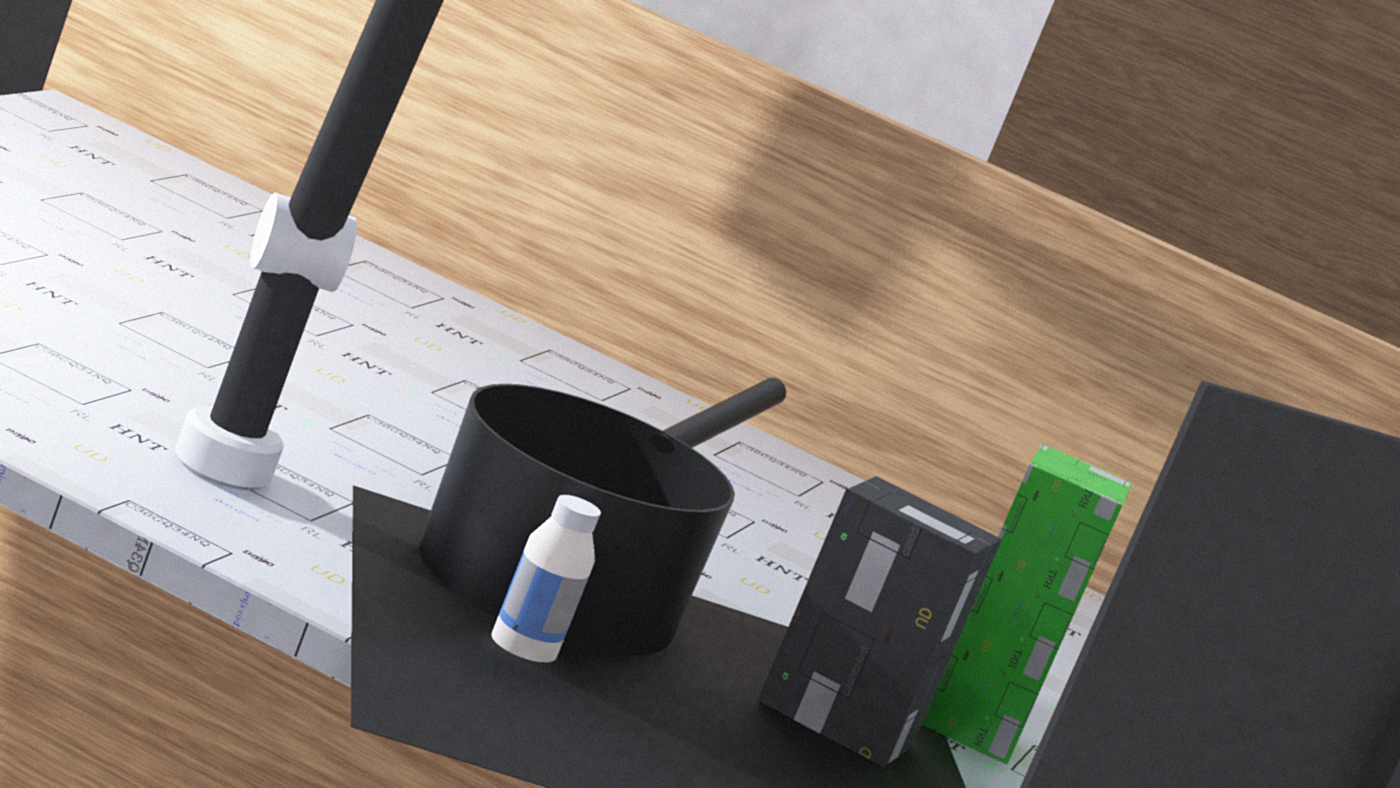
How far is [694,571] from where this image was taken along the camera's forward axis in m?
2.310

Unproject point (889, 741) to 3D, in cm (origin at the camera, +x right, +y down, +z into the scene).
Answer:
(13.1, 24.0, 227.4)

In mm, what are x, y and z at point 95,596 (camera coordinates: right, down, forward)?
(-587, 197, 3202)

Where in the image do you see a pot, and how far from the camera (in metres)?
[625,533], 2.247 metres

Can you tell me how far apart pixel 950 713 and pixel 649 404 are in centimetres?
60.6

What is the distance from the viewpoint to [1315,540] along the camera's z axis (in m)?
2.019

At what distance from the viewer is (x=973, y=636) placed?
2.365 metres

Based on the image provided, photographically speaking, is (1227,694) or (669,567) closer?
(1227,694)

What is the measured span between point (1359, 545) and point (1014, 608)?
37.6 cm

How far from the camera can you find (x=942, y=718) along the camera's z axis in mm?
2382

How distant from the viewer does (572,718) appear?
2151 millimetres

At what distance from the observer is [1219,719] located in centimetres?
204.9

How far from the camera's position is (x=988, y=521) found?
2897 mm

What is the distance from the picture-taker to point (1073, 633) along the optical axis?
2.736 metres

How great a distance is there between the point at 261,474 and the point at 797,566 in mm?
501

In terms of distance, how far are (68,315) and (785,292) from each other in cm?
68.7

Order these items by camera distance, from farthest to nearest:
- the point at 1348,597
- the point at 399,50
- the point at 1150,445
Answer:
the point at 1150,445 > the point at 399,50 > the point at 1348,597

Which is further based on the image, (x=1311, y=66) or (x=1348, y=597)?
(x=1311, y=66)
